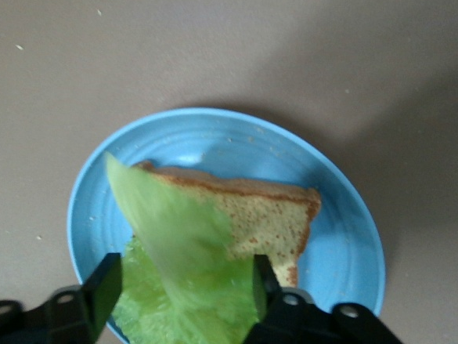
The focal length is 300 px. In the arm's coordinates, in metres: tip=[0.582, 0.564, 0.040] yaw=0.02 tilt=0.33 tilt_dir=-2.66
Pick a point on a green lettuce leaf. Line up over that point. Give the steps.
Green lettuce leaf: at (187, 295)
Spot straight below the gripper: (189, 267)
Offset right in the image ≈ 0.002 m
Offset up in the image ≈ -0.011 m
Image right, in the arm's axes = (cos(yaw), sin(yaw)) = (cos(0.02), sin(0.02)) = (1.000, 0.020)
Image up, in the arm's axes = (-sin(yaw), cos(yaw)) = (-0.020, 1.000)
Move = offset right * image right + offset up * image up = 0.002 * (1.000, 0.020) + (-0.011) * (-0.020, 1.000) = (0.002, -0.011) m
Target = tip + move = (0.582, 0.564) + (0.002, -0.011) = (0.584, 0.553) m
Length of the move = sqrt(0.002^2 + (-0.011)^2) = 0.011 m
Lined up before the move (within 0.02 m)? 0.011 < 0.02, so yes
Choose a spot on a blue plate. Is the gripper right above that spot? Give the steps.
Blue plate: at (229, 144)
Spot straight below the gripper: (189, 267)
Offset right in the image ≈ 0.014 m
Offset up in the image ≈ 0.062 m
Image right, in the arm's axes = (cos(yaw), sin(yaw)) = (cos(0.02), sin(0.02)) = (1.000, 0.020)
Image up, in the arm's axes = (-sin(yaw), cos(yaw)) = (-0.020, 1.000)
Move = offset right * image right + offset up * image up = 0.014 * (1.000, 0.020) + 0.062 * (-0.020, 1.000) = (0.013, 0.062) m
Target = tip + move = (0.582, 0.564) + (0.013, 0.062) = (0.595, 0.626) m
Length of the move = sqrt(0.013^2 + 0.062^2) = 0.063 m
Lined up (within 0.02 m)? 0.063 >= 0.02, so no
